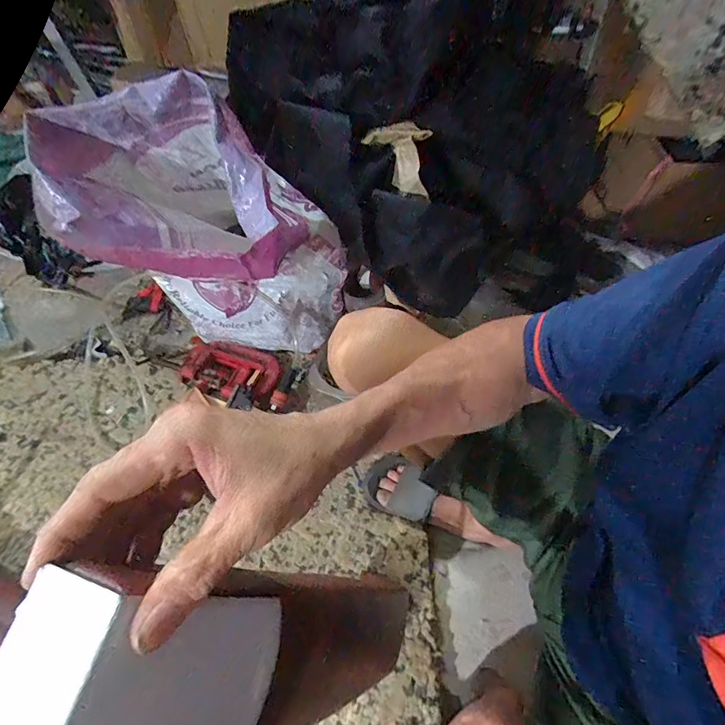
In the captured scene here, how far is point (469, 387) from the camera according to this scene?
0.328 metres

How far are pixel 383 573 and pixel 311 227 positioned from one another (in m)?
0.553

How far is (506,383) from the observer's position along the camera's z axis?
0.340 meters

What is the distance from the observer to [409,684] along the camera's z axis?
614 millimetres

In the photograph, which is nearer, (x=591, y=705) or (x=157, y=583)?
(x=157, y=583)

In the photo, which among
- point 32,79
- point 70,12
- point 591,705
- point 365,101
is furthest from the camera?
point 32,79

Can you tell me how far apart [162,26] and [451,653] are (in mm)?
1423

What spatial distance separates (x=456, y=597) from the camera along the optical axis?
700mm

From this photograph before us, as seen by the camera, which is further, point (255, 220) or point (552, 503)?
point (255, 220)

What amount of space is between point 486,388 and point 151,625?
262mm

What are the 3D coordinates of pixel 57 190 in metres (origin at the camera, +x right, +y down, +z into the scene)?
(-0.365, -0.206, 0.504)

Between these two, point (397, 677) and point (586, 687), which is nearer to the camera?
point (586, 687)

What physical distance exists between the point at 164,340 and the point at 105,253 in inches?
19.77

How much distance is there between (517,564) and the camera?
71.1cm

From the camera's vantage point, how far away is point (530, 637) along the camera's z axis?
0.663 m

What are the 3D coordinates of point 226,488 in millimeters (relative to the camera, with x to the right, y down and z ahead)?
(-64, 59, 199)

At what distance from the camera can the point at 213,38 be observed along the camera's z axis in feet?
3.191

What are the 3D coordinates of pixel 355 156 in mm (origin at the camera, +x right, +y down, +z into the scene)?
(-11, -336, 685)

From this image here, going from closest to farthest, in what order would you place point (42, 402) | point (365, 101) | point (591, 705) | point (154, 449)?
point (154, 449)
point (591, 705)
point (365, 101)
point (42, 402)

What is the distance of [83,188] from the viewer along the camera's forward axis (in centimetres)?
54.1

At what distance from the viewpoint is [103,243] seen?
1.670 ft

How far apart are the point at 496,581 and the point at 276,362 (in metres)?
0.560

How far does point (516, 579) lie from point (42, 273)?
1.244m
